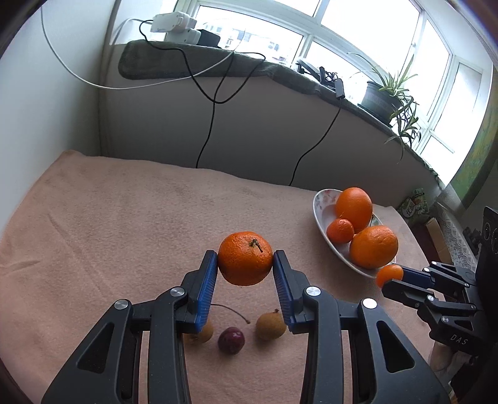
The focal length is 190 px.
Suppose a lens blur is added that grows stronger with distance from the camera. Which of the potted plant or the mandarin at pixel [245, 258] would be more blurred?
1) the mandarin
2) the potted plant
2

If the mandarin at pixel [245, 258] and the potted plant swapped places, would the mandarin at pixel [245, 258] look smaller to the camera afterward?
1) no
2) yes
2

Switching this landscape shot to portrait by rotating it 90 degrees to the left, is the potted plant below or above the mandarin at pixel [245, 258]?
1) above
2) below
1

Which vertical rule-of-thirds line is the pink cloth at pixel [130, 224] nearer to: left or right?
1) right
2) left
2

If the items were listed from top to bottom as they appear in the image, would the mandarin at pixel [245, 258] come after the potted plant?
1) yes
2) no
1

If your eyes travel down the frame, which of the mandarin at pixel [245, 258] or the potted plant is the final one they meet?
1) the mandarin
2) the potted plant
1

